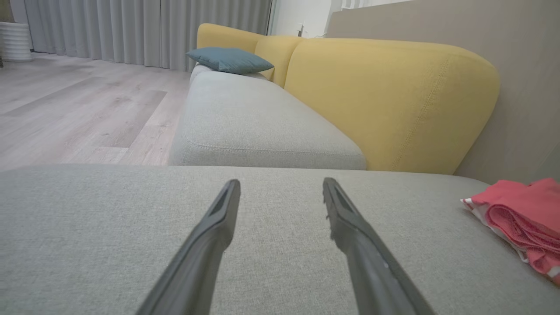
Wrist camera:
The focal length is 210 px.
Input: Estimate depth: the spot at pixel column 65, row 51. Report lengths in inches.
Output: 105.9 inches
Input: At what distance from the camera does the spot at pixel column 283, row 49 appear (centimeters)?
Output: 158.9 centimeters
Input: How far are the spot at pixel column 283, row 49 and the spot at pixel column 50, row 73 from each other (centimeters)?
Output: 218.0 centimeters
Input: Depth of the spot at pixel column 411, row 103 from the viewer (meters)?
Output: 0.586 meters
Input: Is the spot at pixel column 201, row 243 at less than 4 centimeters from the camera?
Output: no
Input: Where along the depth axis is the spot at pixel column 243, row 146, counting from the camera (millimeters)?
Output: 527 millimeters
